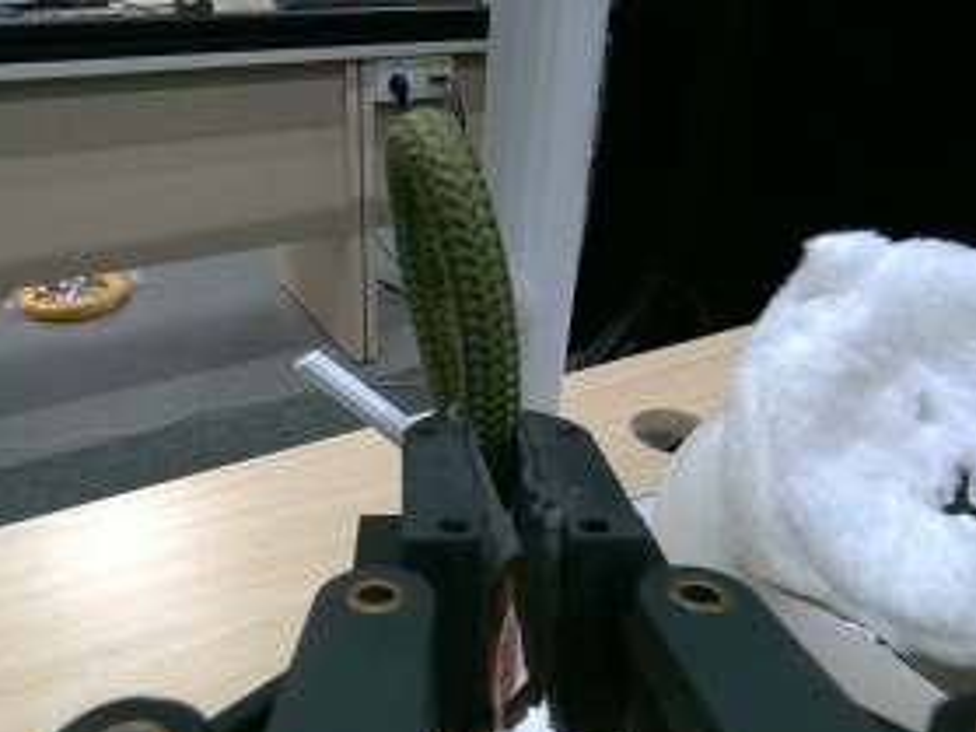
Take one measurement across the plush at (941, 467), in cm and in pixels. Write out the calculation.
Physical size: about 12.6 cm
Opposite edges: (921, 653), (966, 246)
Size in the image = sqrt((966 - 921)^2 + (653 - 246)^2) = 409 px
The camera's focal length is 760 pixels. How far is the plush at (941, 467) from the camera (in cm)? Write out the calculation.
Depth = focal length * physical size / size in the image = 760 * 12.6 / 409 = 23.4 cm
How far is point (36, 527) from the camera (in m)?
0.376
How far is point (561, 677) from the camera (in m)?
0.083
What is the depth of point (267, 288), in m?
2.227
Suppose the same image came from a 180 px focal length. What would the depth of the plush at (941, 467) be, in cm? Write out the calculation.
Depth = focal length * physical size / size in the image = 180 * 12.6 / 409 = 5.5 cm
